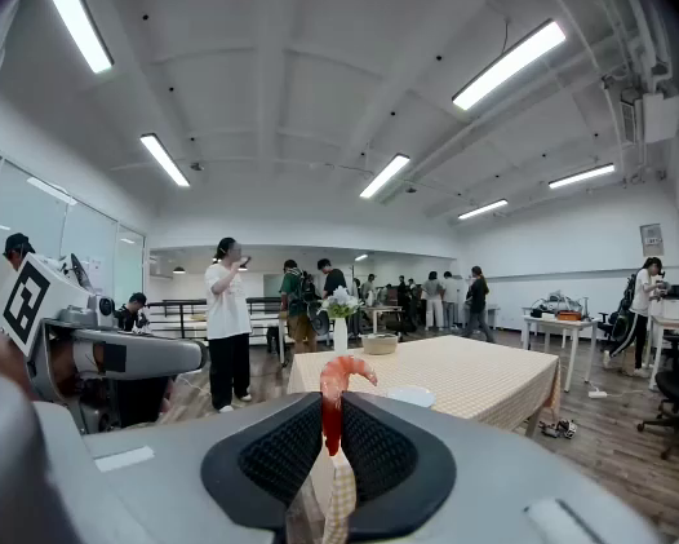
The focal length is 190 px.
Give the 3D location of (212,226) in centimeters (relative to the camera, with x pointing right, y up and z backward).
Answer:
(-258.8, 97.6, -355.6)

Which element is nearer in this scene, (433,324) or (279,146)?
(279,146)

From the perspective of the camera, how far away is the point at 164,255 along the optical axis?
435.5 cm

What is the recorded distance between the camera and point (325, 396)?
0.100 meters

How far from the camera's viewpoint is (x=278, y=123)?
265.7cm

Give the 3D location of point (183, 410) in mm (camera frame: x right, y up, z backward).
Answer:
(-1476, -1270, -1256)

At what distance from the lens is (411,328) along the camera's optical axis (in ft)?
10.916

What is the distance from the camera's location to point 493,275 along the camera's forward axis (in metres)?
4.515

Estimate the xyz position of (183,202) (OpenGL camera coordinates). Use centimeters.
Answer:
(-326.9, 156.1, -340.4)

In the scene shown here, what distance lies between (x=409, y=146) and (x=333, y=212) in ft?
6.904

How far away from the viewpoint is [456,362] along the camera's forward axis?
795mm

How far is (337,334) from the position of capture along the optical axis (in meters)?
0.975

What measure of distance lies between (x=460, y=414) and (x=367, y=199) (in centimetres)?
493.9

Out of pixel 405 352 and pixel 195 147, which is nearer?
pixel 405 352

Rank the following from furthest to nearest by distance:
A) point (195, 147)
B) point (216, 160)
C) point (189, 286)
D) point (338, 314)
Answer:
point (189, 286), point (195, 147), point (216, 160), point (338, 314)

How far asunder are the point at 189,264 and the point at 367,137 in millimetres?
5254

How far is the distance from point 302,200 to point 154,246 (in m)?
3.331

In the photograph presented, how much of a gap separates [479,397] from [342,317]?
69.4 cm

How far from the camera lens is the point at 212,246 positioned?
351.0 cm

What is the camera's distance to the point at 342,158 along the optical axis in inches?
138.24

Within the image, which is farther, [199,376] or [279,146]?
[279,146]

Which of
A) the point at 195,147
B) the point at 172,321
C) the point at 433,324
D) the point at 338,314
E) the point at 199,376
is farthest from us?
the point at 433,324

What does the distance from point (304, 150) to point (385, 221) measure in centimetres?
256.9
